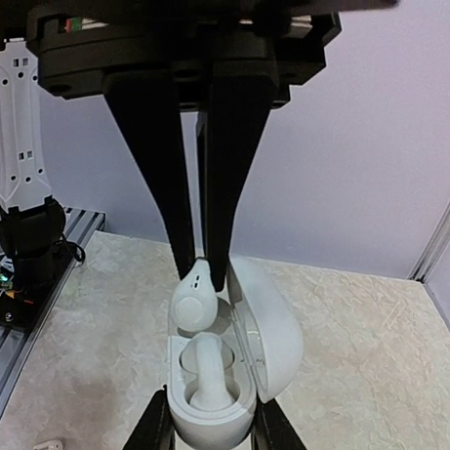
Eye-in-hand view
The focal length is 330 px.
> Could you tell me the width of the white earbud at (194, 300) in m?
0.014 metres.
> What would the white earbud at (194, 300) measure tip to tip in m?
0.022 metres.
> Give me the depth of the white charging case at (262, 332). I need it in m.
0.084 metres.
